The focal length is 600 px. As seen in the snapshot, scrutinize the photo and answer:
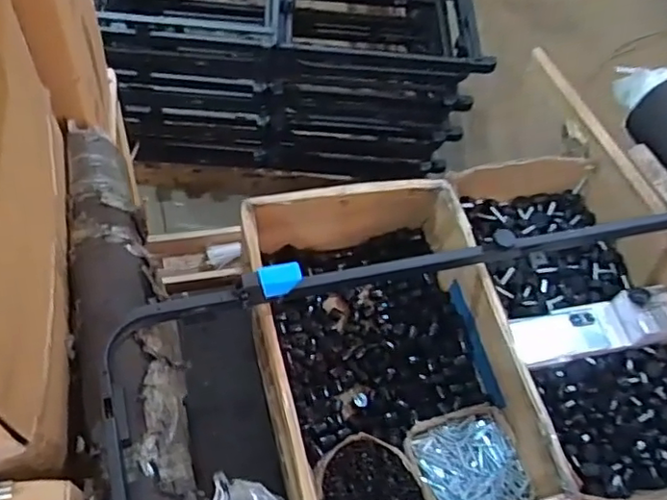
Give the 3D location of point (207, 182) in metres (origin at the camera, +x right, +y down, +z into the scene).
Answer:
(-0.420, -0.213, 2.005)

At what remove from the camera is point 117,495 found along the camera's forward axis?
2.016 ft

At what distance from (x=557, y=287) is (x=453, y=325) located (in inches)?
9.37

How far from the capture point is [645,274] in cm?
109.9

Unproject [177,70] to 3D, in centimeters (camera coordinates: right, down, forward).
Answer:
(-41.4, -46.0, 162.9)

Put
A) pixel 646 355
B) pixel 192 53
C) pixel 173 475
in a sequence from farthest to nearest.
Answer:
1. pixel 192 53
2. pixel 646 355
3. pixel 173 475

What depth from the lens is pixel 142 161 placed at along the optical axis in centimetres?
194.2

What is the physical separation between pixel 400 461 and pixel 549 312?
0.388 meters

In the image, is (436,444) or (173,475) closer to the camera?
(173,475)

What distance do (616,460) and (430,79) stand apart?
3.845 feet

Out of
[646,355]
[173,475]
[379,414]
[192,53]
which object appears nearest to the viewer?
[173,475]

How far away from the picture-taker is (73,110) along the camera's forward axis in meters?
0.945

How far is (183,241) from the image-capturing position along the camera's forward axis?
1.080 metres

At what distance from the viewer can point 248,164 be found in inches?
74.90

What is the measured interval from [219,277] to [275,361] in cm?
27.1

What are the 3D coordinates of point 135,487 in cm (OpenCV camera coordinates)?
(-22.7, 27.1, 64.6)

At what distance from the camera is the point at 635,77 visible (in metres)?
1.359

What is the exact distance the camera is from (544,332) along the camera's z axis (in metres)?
1.039

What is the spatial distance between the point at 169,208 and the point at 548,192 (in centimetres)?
123.1

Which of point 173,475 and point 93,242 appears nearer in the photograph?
point 173,475

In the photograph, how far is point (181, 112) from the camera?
1.805m

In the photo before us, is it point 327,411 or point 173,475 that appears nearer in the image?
point 173,475

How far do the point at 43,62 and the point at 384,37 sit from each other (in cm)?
171.4
